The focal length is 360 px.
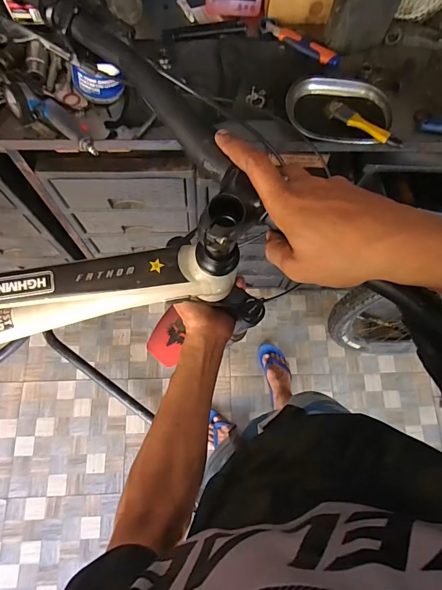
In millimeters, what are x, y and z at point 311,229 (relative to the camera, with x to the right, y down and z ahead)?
(64, -47, 257)

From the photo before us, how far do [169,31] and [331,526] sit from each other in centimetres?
91.6

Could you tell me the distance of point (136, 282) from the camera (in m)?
0.40

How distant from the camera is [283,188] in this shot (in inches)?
10.84

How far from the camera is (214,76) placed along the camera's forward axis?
0.76 metres

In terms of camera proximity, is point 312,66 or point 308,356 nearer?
point 312,66

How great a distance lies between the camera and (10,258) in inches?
47.62

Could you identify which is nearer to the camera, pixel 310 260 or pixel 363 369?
pixel 310 260

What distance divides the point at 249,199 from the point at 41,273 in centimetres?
23.8

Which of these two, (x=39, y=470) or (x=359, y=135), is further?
(x=39, y=470)

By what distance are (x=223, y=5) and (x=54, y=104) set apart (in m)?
0.43

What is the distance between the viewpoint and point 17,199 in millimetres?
904

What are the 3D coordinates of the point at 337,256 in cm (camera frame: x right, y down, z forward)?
(8.0, -2.6, 25.0)

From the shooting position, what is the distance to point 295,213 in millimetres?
265

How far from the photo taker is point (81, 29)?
1.028 feet

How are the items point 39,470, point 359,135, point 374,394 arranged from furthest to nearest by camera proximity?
point 374,394 > point 39,470 > point 359,135

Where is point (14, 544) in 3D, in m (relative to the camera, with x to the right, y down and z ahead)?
(-0.691, 0.836, 1.209)

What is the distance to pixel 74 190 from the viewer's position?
87.6cm

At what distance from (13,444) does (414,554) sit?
4.703ft

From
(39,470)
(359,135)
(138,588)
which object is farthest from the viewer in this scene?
(39,470)

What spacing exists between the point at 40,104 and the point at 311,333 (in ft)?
3.89

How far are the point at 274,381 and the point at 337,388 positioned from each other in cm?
27.6

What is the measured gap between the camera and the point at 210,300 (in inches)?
18.33
